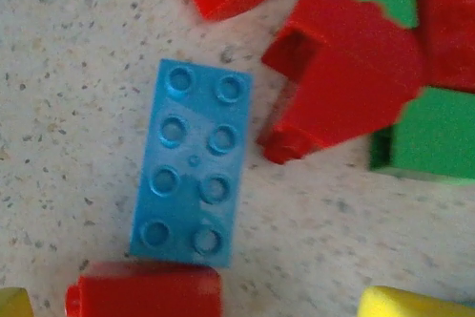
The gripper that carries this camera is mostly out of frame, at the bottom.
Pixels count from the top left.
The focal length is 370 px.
- jaw tip to the red lego at (150, 316) distance: 14mm.
- the blue lego at (194, 151) alignment move from the tool axis: Right: 0mm, up: 25mm.
- the green lego at (440, 141) L-R distance from jaws: Right: 88mm.
- Own-frame vertical TCP shift toward the green lego at (440, 141): Up.
